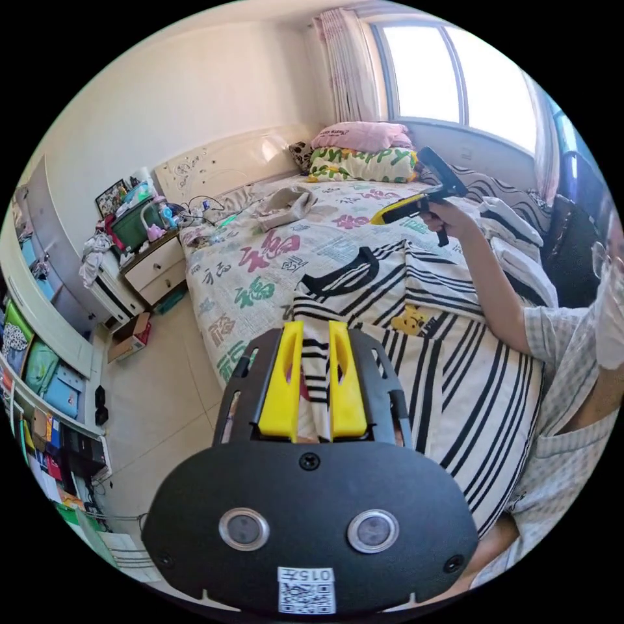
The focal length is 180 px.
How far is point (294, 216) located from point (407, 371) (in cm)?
65.8

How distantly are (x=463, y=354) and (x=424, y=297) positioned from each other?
13.9 cm

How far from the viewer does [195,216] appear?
98.7 cm

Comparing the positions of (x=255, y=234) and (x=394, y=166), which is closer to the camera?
(x=255, y=234)

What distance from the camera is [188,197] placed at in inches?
46.00

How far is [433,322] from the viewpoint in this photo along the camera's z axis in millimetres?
300

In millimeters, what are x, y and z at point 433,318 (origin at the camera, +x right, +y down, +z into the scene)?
(228, 1, 307)

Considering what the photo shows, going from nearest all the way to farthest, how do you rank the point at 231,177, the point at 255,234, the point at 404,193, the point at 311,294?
the point at 311,294 < the point at 255,234 < the point at 404,193 < the point at 231,177

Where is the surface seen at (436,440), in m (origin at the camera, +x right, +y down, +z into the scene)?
(0.167, 0.168, 0.181)

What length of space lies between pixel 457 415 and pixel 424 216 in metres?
0.341

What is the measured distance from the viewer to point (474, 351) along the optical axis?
24.8 centimetres

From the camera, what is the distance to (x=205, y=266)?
0.591m

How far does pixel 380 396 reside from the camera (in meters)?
0.071

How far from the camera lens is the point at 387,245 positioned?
18.32 inches

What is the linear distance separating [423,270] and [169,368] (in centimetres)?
130.3

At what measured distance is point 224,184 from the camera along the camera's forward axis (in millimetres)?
1303

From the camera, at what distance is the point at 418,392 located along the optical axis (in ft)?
0.768

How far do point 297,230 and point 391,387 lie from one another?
63.4 cm

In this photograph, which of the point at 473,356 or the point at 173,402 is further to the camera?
the point at 173,402

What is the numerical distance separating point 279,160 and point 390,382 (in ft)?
7.277

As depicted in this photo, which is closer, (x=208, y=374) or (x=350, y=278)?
(x=350, y=278)

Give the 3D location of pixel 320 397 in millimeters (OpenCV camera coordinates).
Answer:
(8, 118, 254)

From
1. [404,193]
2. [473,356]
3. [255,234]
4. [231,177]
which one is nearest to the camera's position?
[473,356]
